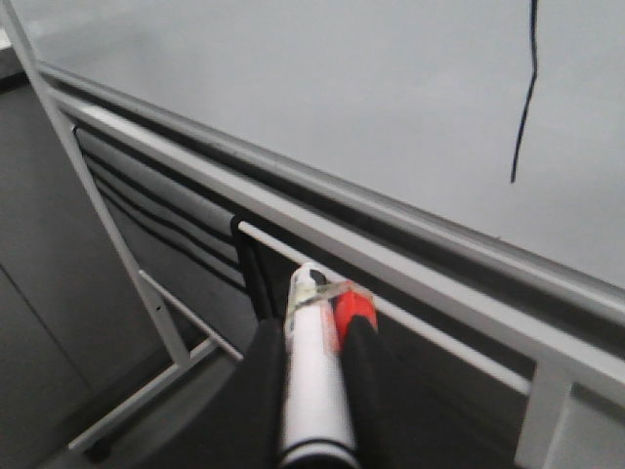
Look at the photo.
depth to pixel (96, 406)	104.0 cm
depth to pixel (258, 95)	34.2 cm
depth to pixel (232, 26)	32.8 cm
